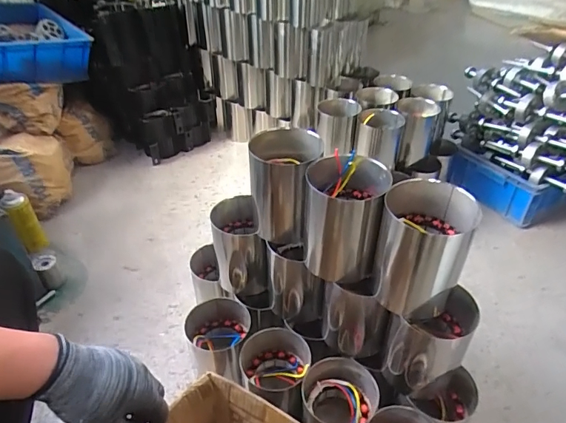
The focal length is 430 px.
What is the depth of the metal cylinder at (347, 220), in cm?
68.4
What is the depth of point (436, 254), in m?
0.574
